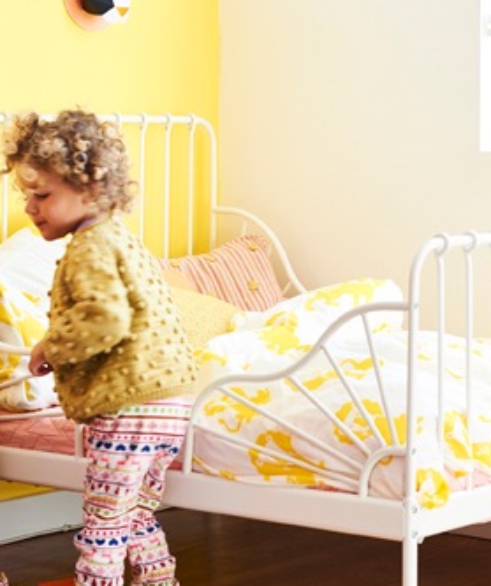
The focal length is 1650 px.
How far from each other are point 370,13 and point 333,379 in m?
1.34

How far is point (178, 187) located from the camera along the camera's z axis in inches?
163

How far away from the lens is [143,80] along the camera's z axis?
4.03 metres

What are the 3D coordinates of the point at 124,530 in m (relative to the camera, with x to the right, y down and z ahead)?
(-0.21, 0.41, 2.85)

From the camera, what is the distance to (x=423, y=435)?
2.73 m

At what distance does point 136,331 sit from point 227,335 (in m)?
0.47

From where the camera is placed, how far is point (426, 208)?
3873mm

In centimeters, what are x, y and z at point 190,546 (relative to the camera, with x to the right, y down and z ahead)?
(-12, 57, 375)

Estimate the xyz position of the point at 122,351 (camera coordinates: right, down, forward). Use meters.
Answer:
(-0.21, 0.10, 2.81)

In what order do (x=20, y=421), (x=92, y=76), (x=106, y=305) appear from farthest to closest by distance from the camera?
(x=92, y=76) → (x=20, y=421) → (x=106, y=305)

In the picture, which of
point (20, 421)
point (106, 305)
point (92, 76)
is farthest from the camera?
point (92, 76)

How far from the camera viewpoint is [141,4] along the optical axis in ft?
13.2

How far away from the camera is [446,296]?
3.85 meters

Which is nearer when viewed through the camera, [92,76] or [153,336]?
[153,336]

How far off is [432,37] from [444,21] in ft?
0.16

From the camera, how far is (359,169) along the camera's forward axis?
157 inches

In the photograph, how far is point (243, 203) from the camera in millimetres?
4222

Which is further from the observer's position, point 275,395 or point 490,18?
point 490,18

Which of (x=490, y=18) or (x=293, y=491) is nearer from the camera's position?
(x=293, y=491)

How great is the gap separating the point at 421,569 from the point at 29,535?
913mm

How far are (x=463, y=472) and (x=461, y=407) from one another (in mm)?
116

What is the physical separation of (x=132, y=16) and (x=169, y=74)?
0.19 metres

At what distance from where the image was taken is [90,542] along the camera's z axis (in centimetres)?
284
